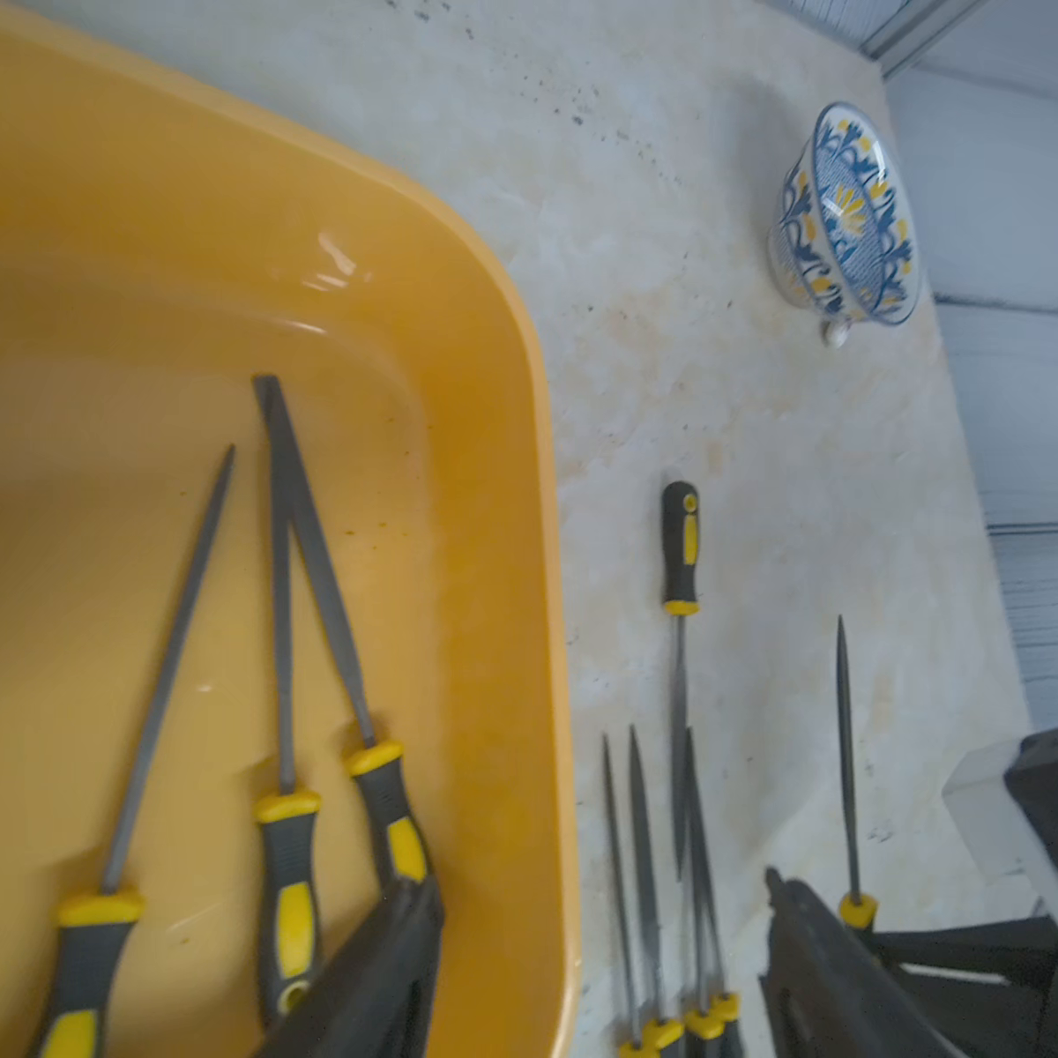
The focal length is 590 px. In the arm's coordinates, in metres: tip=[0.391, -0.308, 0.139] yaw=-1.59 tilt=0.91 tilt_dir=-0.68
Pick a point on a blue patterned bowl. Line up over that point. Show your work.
Blue patterned bowl: at (839, 280)
Going straight down, the gripper lands at: (343, 790)
Offset right in the image ≈ 0.244 m
Offset up in the image ≈ 0.244 m
Image right, in the arm's axes = (cos(yaw), sin(yaw)) = (cos(-1.59), sin(-1.59)) = (-0.019, -1.000)
Image up, in the arm's axes = (-sin(yaw), cos(yaw)) = (1.000, -0.019)
Move = offset right * image right + offset up * image up = 0.244 * (-0.019, -1.000) + 0.244 * (1.000, -0.019) = (0.239, -0.249) m
Target = tip + move = (0.391, -0.308) + (0.239, -0.249) = (0.630, -0.557) m
Length of the move = sqrt(0.239^2 + (-0.249)^2) = 0.345 m
Already lined up (within 0.02 m)? 0.345 >= 0.02, so no
